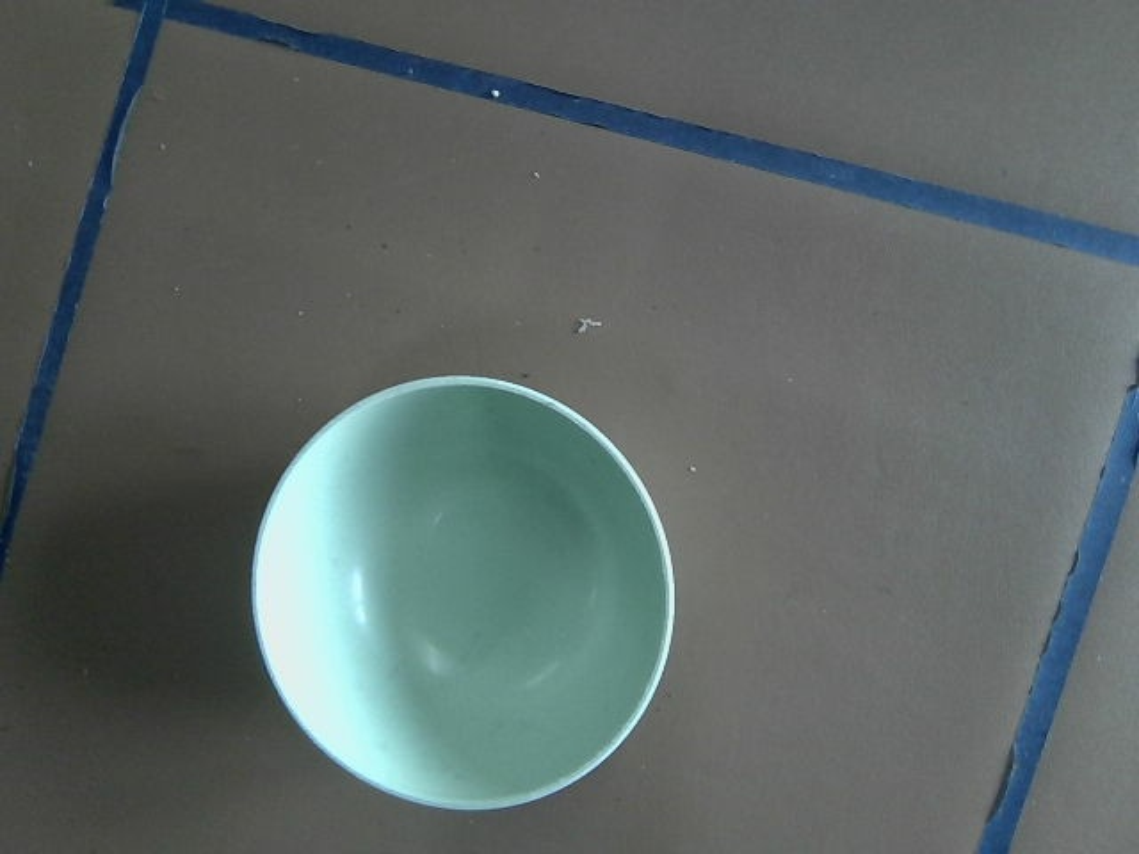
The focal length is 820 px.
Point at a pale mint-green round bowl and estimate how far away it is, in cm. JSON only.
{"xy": [465, 570], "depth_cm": 30.2}
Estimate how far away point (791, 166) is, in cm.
29.9
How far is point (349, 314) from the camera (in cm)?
32.1
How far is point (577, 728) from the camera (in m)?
0.267
